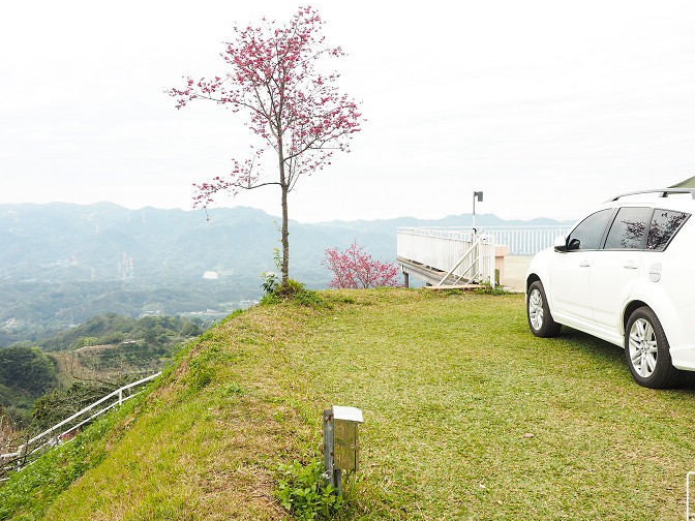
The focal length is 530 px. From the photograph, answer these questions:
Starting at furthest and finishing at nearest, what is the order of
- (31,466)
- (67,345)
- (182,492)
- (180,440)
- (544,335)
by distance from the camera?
(67,345) → (31,466) → (544,335) → (180,440) → (182,492)

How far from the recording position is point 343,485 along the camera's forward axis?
3491mm

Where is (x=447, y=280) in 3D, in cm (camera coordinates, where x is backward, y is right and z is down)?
(-1542, 288, 58)

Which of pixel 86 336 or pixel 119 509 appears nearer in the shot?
pixel 119 509

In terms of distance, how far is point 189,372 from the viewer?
23.1 feet

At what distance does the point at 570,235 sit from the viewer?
6905mm

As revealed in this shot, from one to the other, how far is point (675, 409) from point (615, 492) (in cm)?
178

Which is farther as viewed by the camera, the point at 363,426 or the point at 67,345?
the point at 67,345

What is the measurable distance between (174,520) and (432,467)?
1793 millimetres

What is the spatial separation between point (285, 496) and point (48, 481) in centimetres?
579

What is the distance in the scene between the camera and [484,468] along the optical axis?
12.6 feet

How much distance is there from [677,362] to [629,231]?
4.98ft

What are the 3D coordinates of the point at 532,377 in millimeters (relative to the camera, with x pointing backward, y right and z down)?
(-5995, 2060, 1311)

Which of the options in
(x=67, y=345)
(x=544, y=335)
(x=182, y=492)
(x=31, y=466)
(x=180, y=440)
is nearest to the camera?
(x=182, y=492)

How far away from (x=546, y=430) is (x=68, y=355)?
67.8 metres

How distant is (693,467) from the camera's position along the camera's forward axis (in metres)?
3.78

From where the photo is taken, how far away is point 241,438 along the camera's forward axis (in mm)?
4294

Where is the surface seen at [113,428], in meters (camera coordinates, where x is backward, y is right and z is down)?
(-7.73, -3.41, 2.45)

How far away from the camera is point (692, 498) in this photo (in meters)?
3.39

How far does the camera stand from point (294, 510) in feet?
10.9

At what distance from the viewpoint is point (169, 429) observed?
202 inches

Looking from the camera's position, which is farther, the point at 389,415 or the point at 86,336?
the point at 86,336

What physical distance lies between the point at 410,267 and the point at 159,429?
15.0 m
